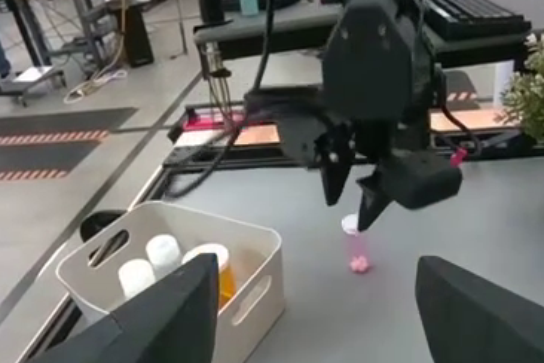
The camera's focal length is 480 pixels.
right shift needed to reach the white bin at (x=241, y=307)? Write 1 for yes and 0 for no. 0
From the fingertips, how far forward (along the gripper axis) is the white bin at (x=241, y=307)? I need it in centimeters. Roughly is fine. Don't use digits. Twenty-five centimetres.
